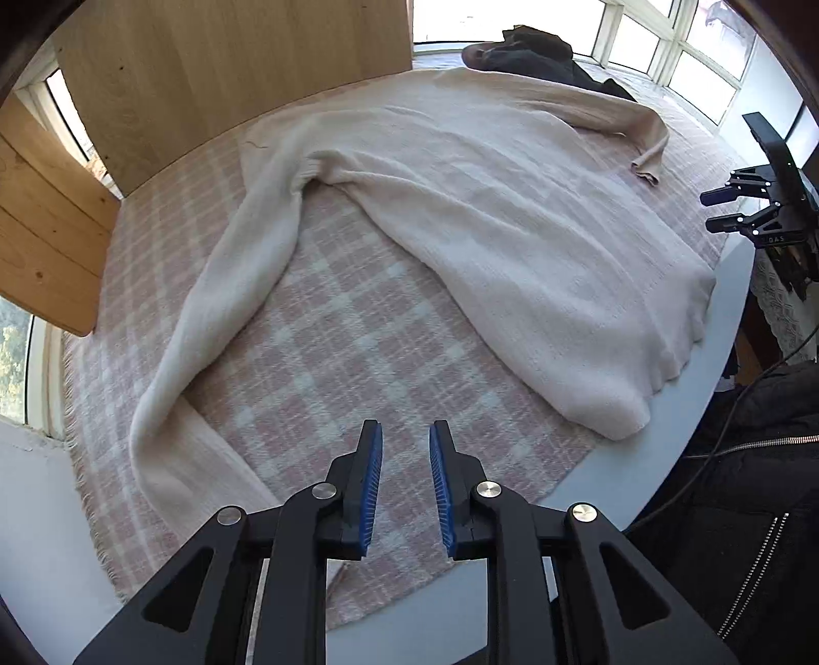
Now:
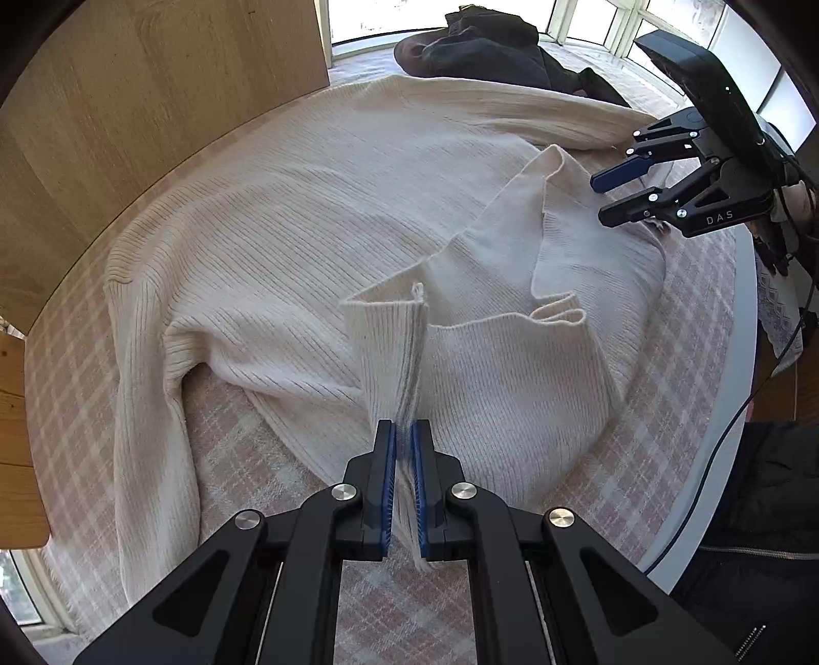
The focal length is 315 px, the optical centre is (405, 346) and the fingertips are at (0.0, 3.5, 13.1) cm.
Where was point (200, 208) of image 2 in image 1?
[325, 117]
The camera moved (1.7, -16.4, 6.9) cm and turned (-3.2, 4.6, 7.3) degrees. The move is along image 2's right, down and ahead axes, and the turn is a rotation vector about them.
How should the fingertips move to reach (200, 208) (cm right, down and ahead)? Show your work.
Same point in image 1: (325, 117)
Lens distortion: too large to triangulate
Depth ≈ 20.8 cm
Right of the camera ≈ -17.5 cm
Down from the camera ≈ -11.8 cm
From the fingertips = (right, down, depth) - fingertips = (-17.5, -11.8, 20.8) - (0.0, 3.5, 13.1) = (-17.5, -15.3, 7.7) cm
Would the fingertips close on that exact spot? no
